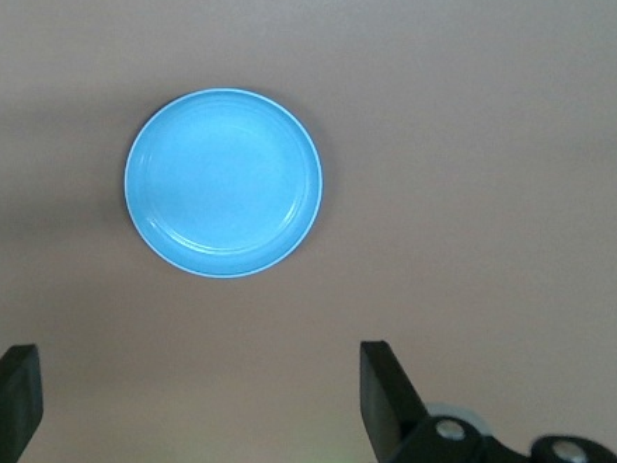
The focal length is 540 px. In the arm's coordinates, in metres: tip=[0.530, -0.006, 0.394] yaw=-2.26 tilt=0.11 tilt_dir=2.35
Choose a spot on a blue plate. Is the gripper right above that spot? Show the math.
Blue plate: pixel (223, 170)
Where the gripper would land: (227, 122)
Gap right in the picture ≈ -0.004 m
Gap up in the picture ≈ -0.050 m
Picture right, in the arm's axes = (cos(yaw), sin(yaw)) = (cos(-2.26), sin(-2.26)) = (-0.636, -0.772)
Picture up, in the arm's axes = (-sin(yaw), cos(yaw)) = (0.772, -0.636)
Move = gap right · picture right + gap up · picture up = -0.004 · (-0.636, -0.772) + (-0.050) · (0.772, -0.636) = (-0.036, 0.035) m
New position = tip + move = (0.530, -0.006) + (-0.036, 0.035) = (0.494, 0.029) m
Length of the move = √((-0.036)² + 0.035²) = 0.050 m
Lined up (within 0.02 m)? 0.050 ≥ 0.02, so no
